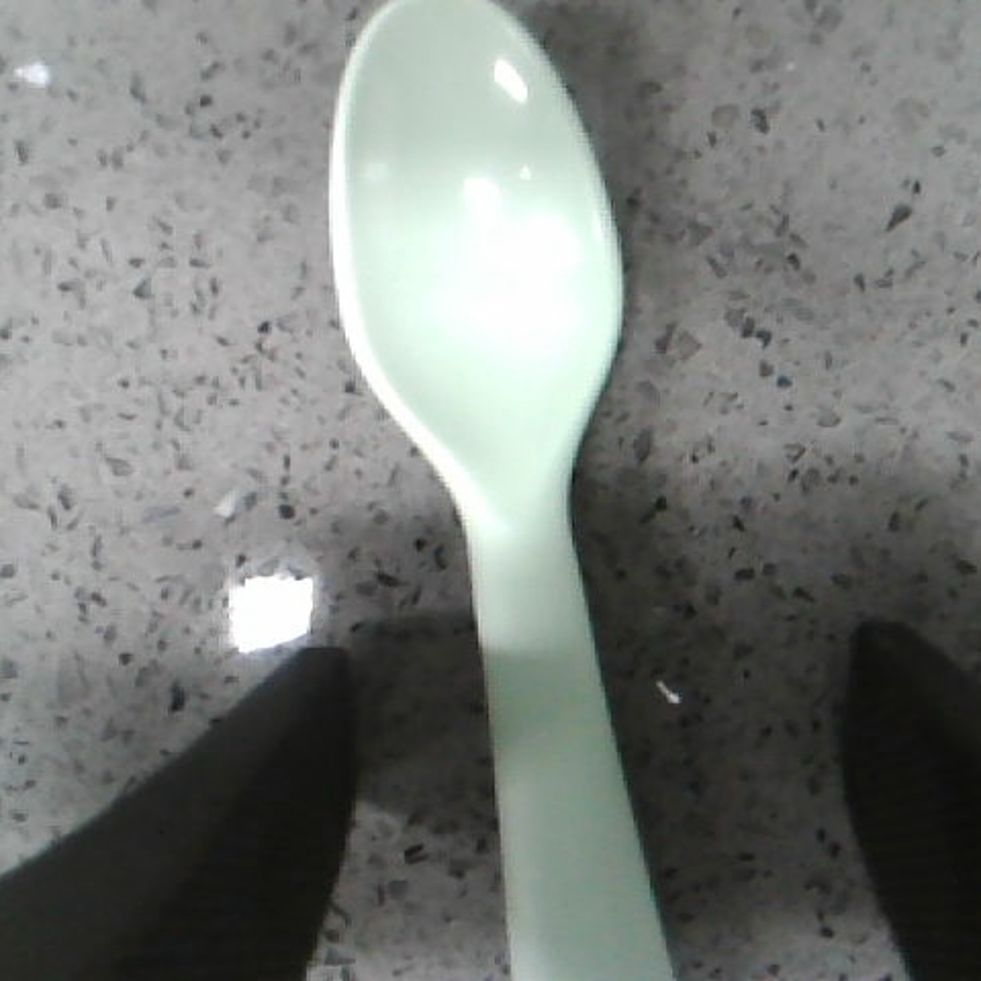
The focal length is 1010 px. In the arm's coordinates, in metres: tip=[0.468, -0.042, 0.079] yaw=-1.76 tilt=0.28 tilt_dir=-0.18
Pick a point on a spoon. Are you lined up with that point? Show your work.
Spoon: pixel (475, 236)
Spot straight below the gripper: (596, 691)
Gap right in the image: about -0.016 m
Gap up in the image: about 0.055 m
Image right, in the arm's axes = (cos(yaw), sin(yaw)) = (cos(-1.76), sin(-1.76)) = (-0.188, -0.982)
Image up, in the arm's axes = (-sin(yaw), cos(yaw)) = (0.982, -0.188)
Move = gap right * image right + gap up * image up = -0.016 * (-0.188, -0.982) + 0.055 * (0.982, -0.188) = (0.057, 0.005) m
Goal = tip + move = (0.468, -0.042) + (0.057, 0.005) = (0.525, -0.037) m
Length of the move = sqrt(0.057^2 + 0.005^2) = 0.057 m
Lined up (within 0.02 m)? 0.057 >= 0.02, so no
